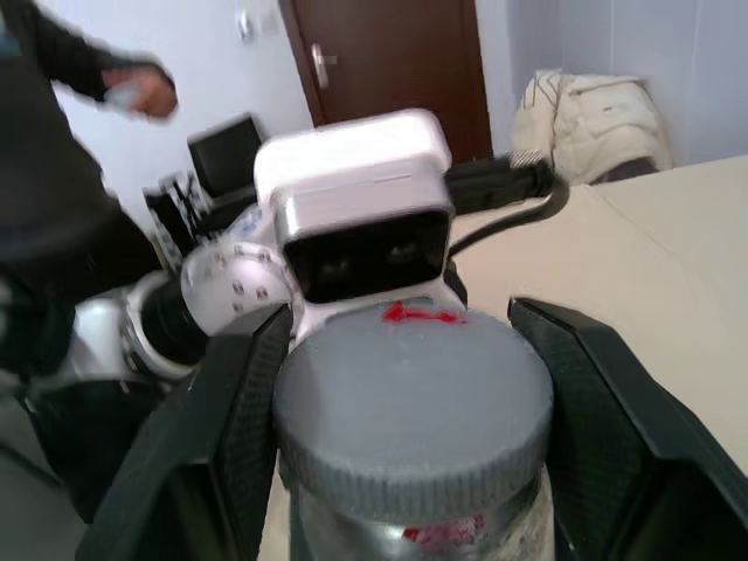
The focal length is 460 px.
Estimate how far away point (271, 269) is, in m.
0.217
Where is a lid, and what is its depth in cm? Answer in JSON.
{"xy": [414, 406], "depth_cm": 7.0}
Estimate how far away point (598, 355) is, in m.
0.069
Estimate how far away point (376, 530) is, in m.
0.069
